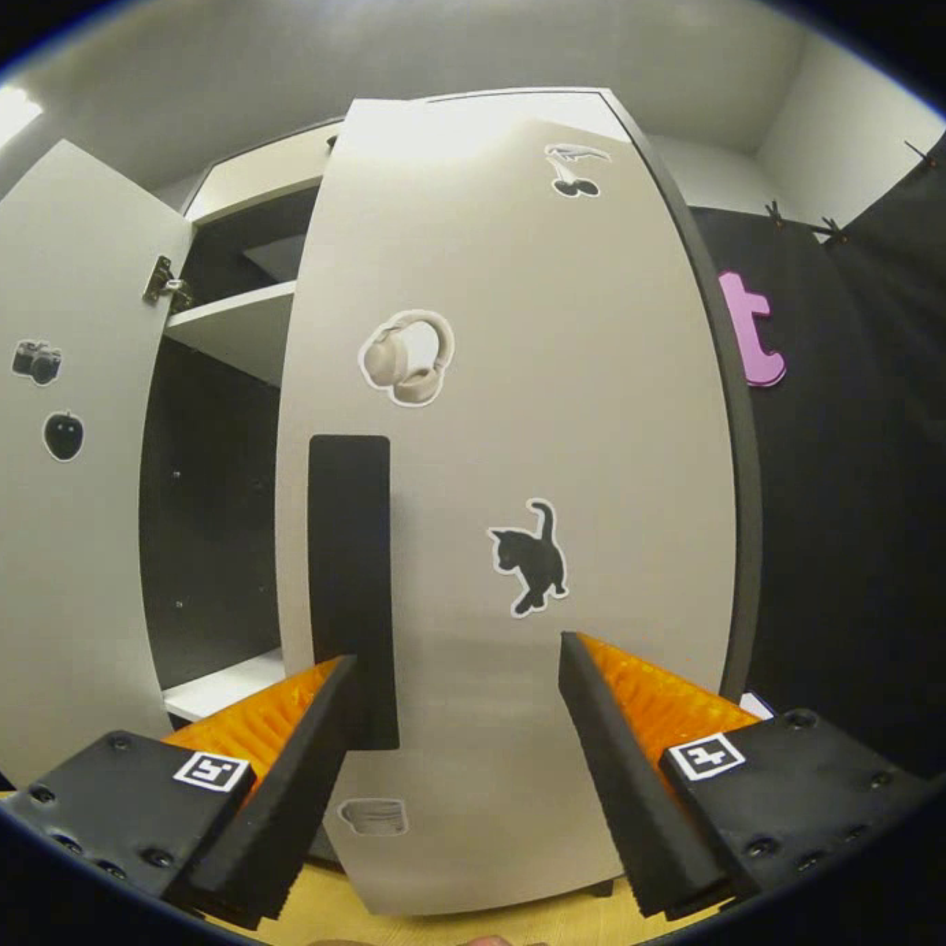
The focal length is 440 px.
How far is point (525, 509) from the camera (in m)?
0.22
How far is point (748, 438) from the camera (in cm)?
20.8
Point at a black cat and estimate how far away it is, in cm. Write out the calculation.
Pixel: (531, 556)
Endpoints: (492, 565), (562, 551)
Size in pixels = √((562 − 492)² + (565 − 551)²) = 71 px
Physical size ≈ 3.7 cm
Distance from the camera = focal length × physical size / size in pixels = 440 × 3.7 / 71 = 22.9 cm
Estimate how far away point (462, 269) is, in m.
0.24
